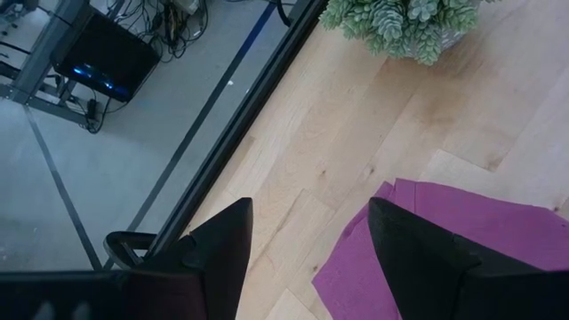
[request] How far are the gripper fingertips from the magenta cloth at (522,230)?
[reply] 16.6 centimeters
